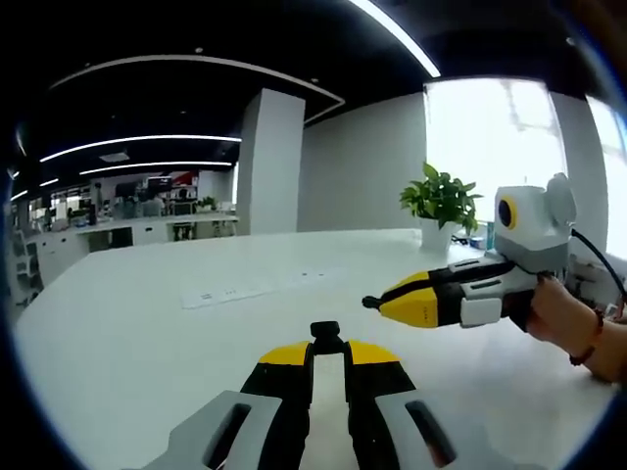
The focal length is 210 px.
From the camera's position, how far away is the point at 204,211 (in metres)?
3.260

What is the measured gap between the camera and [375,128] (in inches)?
94.32

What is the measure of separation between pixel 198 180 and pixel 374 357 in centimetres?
568.4

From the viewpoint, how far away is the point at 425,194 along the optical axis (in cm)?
76.2

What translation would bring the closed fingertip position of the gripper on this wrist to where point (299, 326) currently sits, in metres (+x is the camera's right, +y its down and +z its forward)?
(-0.027, 0.044, 0.113)

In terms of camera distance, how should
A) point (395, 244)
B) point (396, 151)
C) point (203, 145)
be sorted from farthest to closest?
1. point (203, 145)
2. point (396, 151)
3. point (395, 244)

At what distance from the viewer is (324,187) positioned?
3.208m

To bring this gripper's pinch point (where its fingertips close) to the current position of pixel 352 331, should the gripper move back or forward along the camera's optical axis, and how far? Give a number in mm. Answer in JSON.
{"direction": "forward", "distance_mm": 107}

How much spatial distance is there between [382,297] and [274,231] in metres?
2.320

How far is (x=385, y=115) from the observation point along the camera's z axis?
7.382 feet

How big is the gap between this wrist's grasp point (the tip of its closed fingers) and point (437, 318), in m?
0.085

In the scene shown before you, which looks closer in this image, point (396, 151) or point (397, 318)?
point (397, 318)

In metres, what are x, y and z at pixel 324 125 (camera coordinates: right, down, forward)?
(0.020, -2.034, 3.049)

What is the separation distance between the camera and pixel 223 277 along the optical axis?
1.213ft

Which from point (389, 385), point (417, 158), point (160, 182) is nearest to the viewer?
point (389, 385)

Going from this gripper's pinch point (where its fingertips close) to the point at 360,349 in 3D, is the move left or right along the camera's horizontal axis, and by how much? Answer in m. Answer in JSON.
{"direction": "right", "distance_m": 0.021}

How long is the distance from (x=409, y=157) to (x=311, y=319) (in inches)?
96.41

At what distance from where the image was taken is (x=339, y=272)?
1.466 feet

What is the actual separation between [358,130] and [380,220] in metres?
1.345

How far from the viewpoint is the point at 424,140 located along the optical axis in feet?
6.464

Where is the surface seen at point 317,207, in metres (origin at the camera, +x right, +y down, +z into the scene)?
(-0.093, -0.666, 3.369)

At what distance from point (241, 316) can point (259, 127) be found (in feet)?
7.710

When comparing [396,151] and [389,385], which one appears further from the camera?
[396,151]

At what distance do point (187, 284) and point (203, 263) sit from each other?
134 millimetres

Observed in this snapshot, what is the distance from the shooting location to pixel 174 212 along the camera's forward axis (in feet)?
8.485

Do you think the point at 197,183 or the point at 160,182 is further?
the point at 197,183

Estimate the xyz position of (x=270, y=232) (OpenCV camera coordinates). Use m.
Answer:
(-0.614, -0.178, 2.376)
